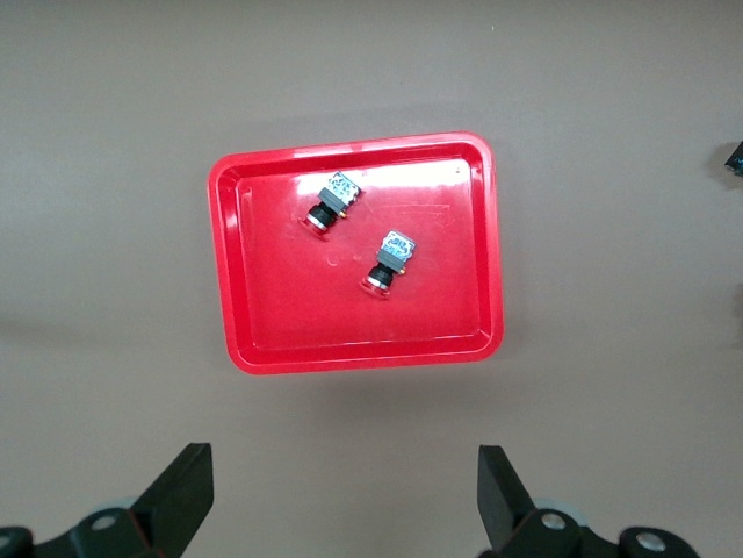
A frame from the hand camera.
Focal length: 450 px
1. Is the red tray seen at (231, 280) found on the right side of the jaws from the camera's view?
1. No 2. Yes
1.
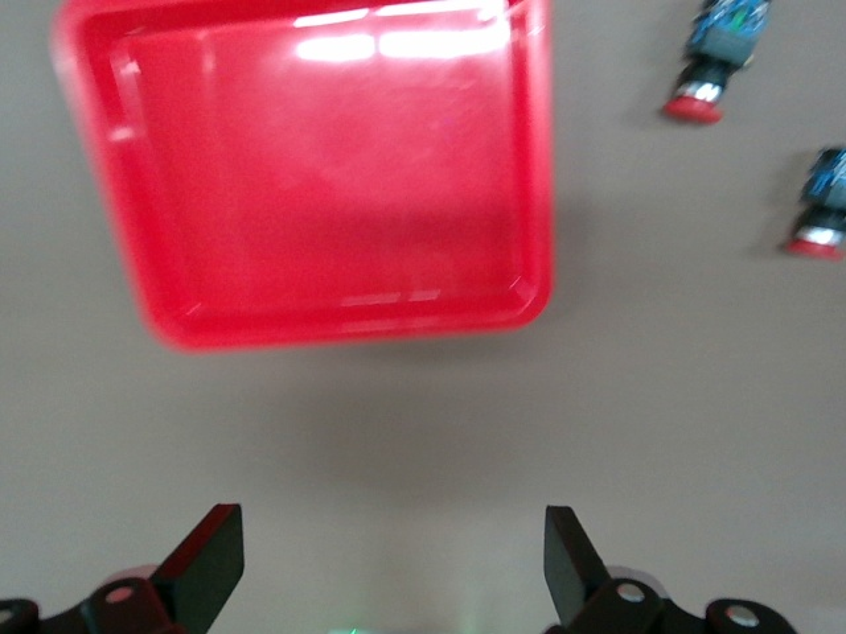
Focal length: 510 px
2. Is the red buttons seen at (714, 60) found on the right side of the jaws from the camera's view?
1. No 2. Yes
2.
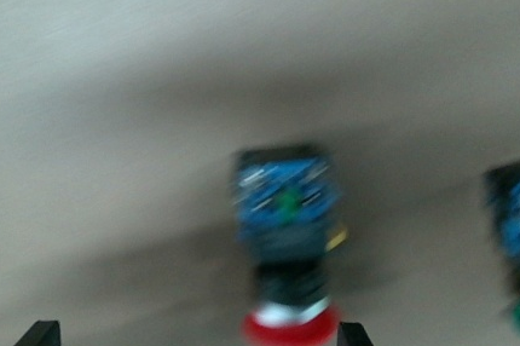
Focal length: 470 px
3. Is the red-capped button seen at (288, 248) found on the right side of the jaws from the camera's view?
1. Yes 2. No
1.
